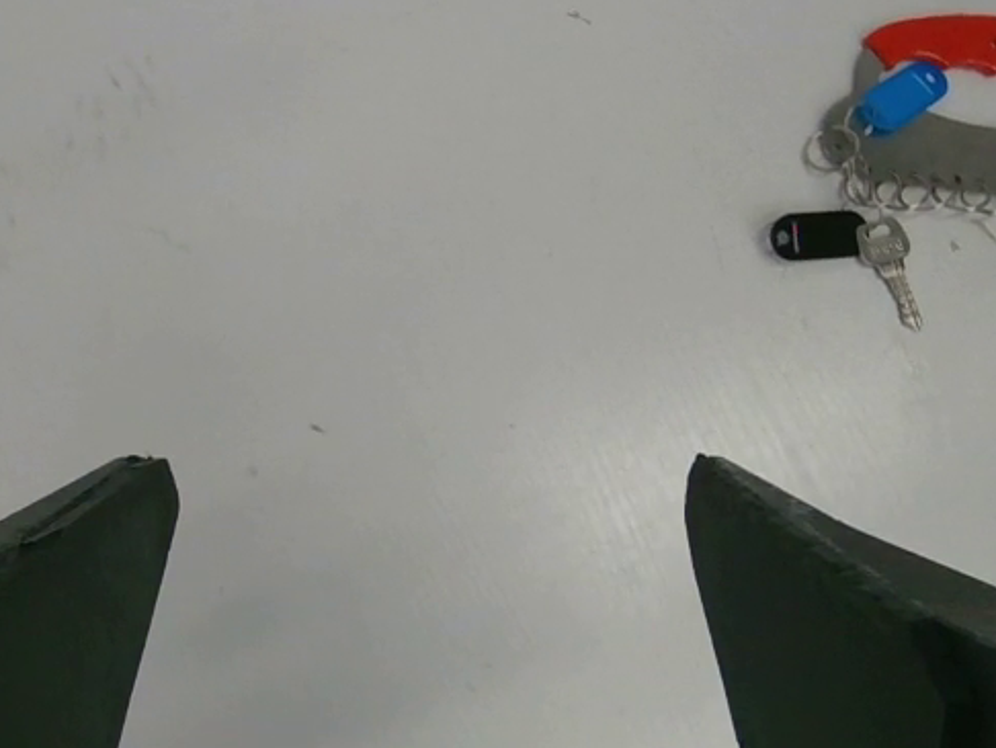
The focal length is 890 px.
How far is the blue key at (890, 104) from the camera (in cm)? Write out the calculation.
Actual size ≈ 4.3 cm
Edge pixels: (863, 124), (940, 70)
Size in pixels = √((940 - 863)² + (124 - 70)²) = 94 px
Distance = focal length · actual size / size in pixels = 890 · 4.3 / 94 = 40.7 cm
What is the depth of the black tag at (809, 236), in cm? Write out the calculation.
Actual size ≈ 3.8 cm
Edge pixels: (769, 239), (855, 233)
Size in pixels = √((855 - 769)² + (239 - 233)²) = 86 px
Distance = focal length · actual size / size in pixels = 890 · 3.8 / 86 = 39.3 cm
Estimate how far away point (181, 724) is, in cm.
39.9
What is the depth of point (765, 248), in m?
0.401
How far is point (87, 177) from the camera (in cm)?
44.1
